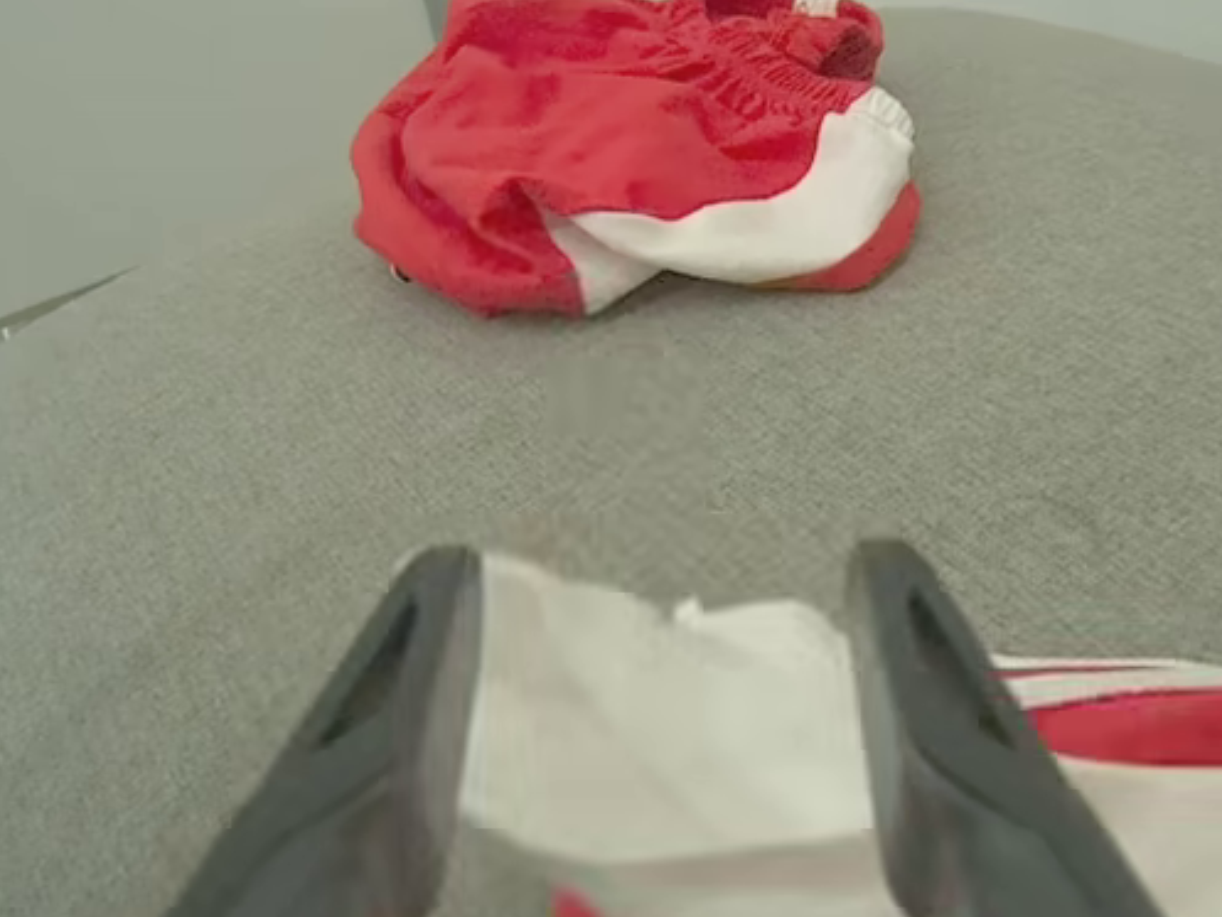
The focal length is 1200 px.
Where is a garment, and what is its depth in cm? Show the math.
Position in the image: (620, 138)
Edges: (352, 159), (909, 126)
Span in the image = sqrt((909 - 352)**2 + (159 - 126)**2) = 558 px
Actual span ~ 17.9 cm
Distance from the camera = focal length * actual span / span in the image = 1200 * 17.9 / 558 = 38.5 cm
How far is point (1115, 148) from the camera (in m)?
0.38
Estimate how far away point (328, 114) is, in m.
1.04
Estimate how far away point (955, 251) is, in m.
0.34
